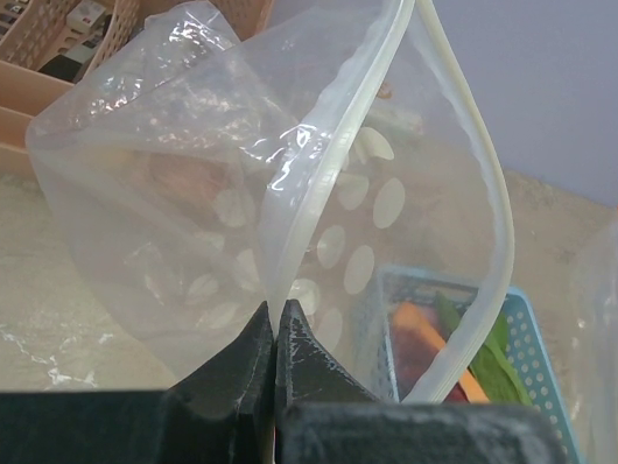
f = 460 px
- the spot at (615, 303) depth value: 75.1 cm
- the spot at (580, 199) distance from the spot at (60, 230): 90.3 cm
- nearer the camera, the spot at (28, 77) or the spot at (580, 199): The spot at (28, 77)
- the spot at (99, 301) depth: 42.4 cm
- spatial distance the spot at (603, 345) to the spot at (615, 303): 10.7 cm
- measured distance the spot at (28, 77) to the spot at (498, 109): 67.2 cm
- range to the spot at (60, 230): 44.9 cm
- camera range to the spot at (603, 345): 68.3 cm
